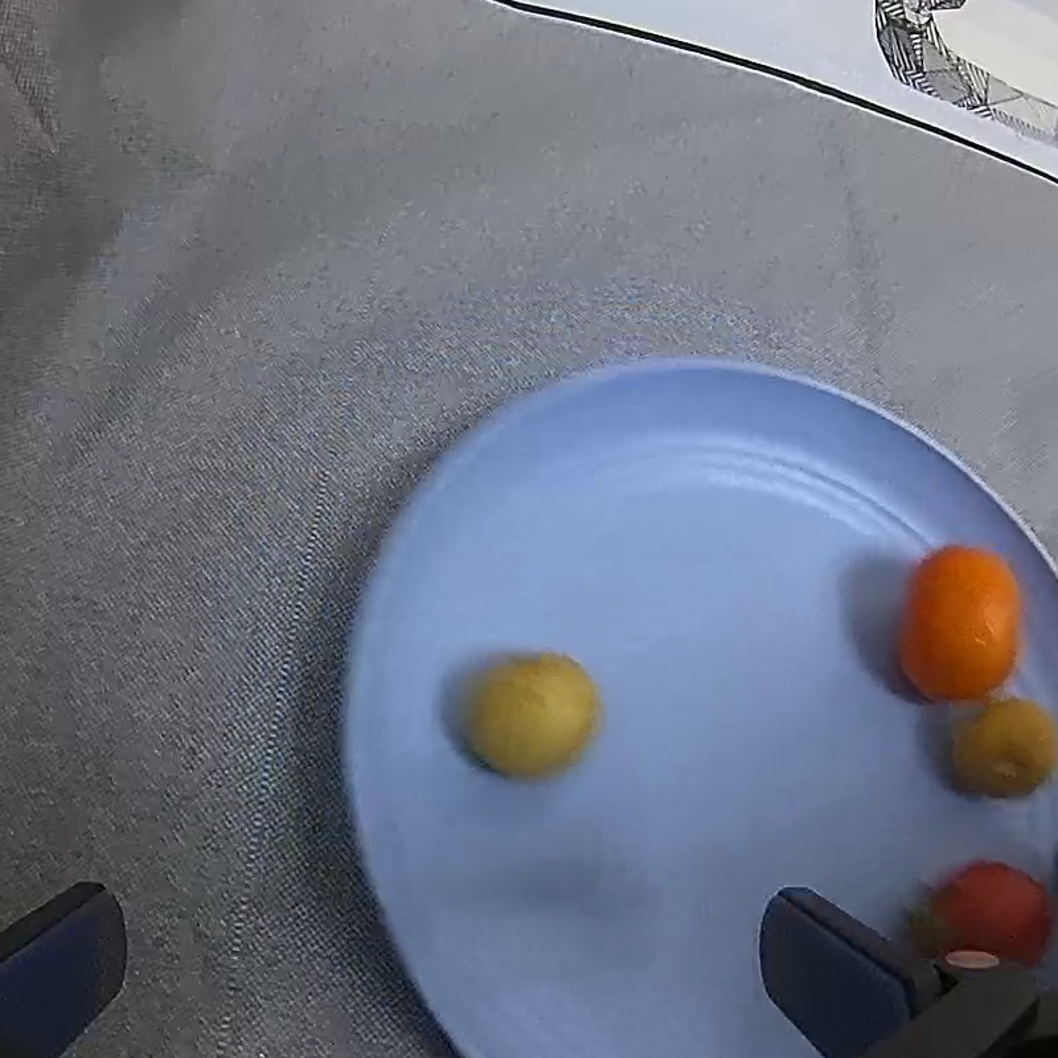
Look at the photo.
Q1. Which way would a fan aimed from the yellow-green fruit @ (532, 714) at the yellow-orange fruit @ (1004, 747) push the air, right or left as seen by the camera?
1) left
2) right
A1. 2)

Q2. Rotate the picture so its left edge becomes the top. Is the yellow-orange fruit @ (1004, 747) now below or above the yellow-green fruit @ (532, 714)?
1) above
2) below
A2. 2)

